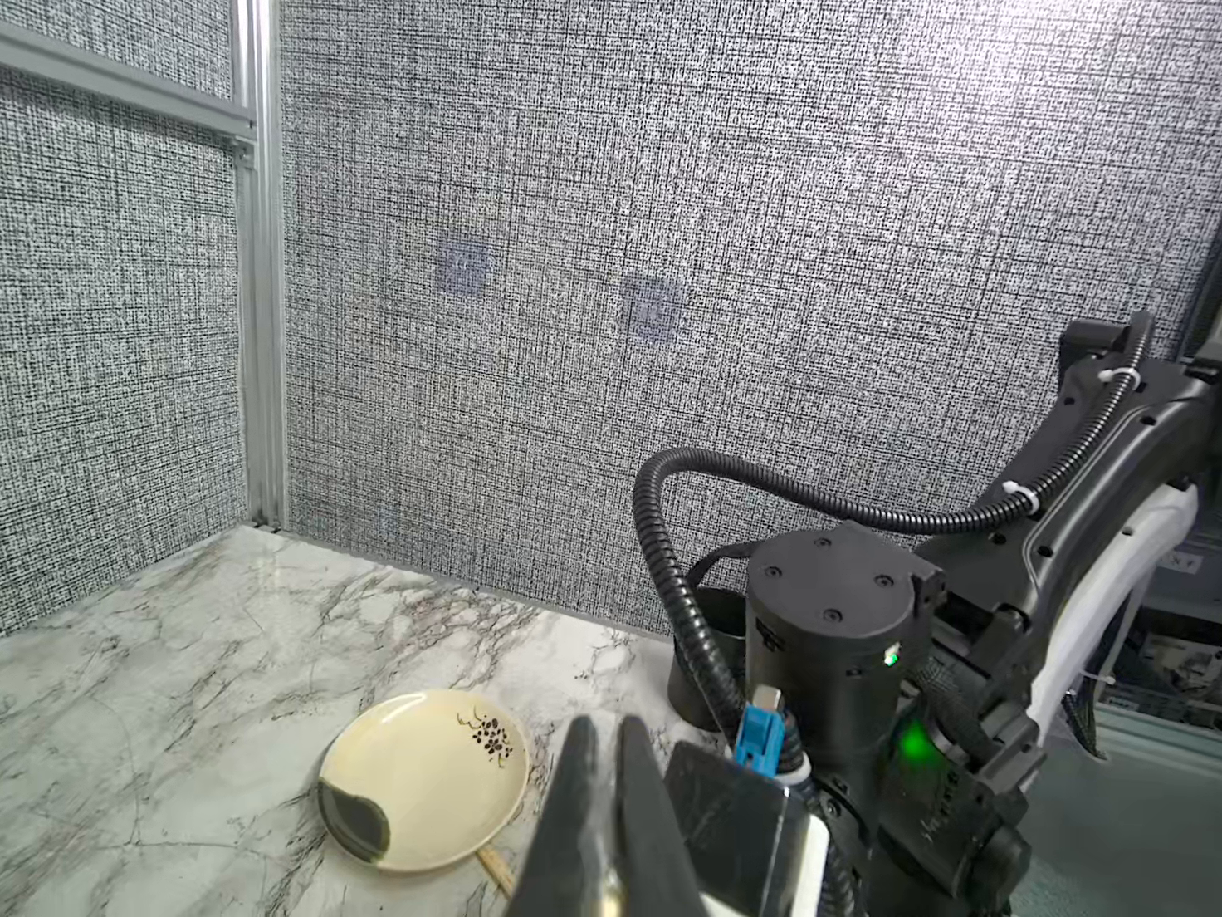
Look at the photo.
**Question:** Does the cream plate at (423, 769) surpass 30 cm in width? Answer in JSON.
**Answer:** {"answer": false}

**Question:** The cream plate at (423, 769) is how far from the camera? In centimeters, please. Round it. Answer in JSON.
**Answer:** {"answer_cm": 40}

